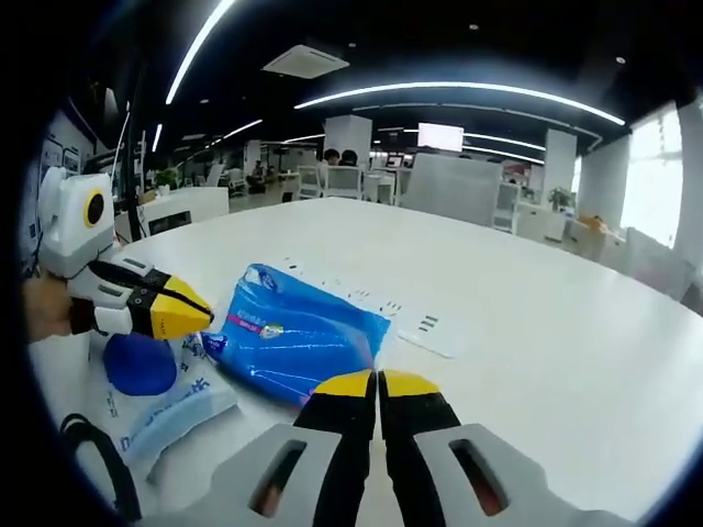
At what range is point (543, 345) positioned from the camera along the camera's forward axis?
7.35 inches

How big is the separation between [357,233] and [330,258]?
0.151 m

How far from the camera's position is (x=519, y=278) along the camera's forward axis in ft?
1.107

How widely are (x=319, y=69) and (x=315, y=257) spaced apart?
11.492 feet

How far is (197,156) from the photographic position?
12.320 feet

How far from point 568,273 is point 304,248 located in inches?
21.43

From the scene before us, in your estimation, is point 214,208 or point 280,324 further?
point 214,208

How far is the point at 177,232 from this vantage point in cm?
46.8

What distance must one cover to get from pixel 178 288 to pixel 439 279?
0.999ft

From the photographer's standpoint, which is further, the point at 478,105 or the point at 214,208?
the point at 478,105

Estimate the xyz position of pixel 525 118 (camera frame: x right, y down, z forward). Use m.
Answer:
(3.412, -3.296, 3.491)

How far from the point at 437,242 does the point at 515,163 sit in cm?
523.2

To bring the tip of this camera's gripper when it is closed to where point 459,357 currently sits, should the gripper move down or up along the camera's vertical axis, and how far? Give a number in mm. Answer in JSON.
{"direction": "down", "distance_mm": 22}

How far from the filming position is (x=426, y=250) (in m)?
0.418

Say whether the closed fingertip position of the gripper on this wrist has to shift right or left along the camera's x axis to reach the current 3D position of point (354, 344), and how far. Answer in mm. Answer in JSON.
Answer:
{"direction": "left", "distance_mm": 21}

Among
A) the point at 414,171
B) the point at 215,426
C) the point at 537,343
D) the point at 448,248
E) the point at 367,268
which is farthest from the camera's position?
the point at 414,171

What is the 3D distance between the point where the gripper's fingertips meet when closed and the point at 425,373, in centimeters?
5.5

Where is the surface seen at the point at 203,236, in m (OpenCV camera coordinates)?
(-0.386, -0.071, 0.435)

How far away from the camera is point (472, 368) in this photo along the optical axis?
0.551 feet

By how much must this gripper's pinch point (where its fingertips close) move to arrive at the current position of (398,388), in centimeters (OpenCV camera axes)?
(0.1, -0.3, -3.7)

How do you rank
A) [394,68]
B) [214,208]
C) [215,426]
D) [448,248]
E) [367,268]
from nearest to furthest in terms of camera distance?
[215,426], [367,268], [448,248], [214,208], [394,68]

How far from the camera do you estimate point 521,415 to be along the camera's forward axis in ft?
0.387

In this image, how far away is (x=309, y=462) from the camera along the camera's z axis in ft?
0.144

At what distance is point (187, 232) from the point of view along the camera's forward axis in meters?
0.466

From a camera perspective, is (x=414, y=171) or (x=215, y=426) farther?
(x=414, y=171)

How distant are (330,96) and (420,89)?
5.518ft

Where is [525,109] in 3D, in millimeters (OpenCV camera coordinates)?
(3034, -3103, 3009)
